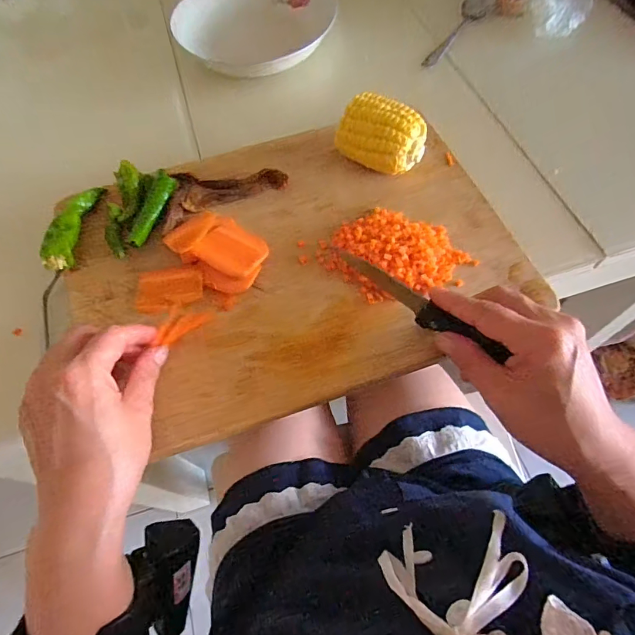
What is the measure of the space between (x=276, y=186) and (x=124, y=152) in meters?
0.694

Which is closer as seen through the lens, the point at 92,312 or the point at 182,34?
the point at 92,312

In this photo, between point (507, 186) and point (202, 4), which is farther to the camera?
point (202, 4)

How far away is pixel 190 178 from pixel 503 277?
275mm

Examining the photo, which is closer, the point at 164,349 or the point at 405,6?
the point at 164,349

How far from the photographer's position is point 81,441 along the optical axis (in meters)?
0.222

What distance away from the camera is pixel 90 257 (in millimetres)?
347

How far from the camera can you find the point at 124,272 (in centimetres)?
34.0

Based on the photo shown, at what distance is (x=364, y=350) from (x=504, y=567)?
150 mm

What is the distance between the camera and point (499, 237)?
347 mm

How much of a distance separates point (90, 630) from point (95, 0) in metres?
0.966

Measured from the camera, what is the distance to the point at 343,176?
14.85 inches

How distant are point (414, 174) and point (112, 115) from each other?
0.763 metres

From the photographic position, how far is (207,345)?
0.306 m

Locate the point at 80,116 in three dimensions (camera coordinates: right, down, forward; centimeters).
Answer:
(-46.2, -39.1, 83.3)

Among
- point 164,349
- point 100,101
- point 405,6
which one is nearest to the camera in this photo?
point 164,349

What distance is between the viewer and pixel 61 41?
0.770 meters

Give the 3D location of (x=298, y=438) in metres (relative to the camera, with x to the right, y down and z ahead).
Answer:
(-0.024, 0.149, 0.528)

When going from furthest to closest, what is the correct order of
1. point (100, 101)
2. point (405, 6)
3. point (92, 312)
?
point (100, 101)
point (405, 6)
point (92, 312)

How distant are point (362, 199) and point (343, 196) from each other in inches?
0.65

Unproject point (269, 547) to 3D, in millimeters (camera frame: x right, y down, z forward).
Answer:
(-48, 232, 432)

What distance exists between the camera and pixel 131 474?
23.4cm

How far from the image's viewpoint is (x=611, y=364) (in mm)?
1059
